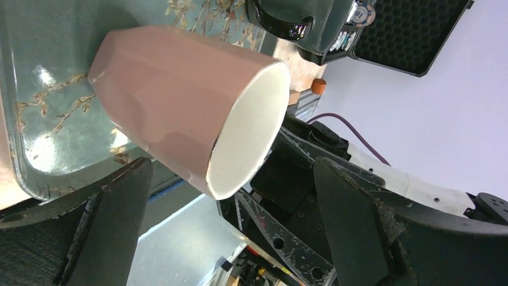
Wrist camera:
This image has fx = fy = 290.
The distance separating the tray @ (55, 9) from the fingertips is 12.7 cm.
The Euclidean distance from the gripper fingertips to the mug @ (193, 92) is 4.3 cm.
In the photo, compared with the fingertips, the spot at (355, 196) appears lower.
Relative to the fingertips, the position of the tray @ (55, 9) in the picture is higher.
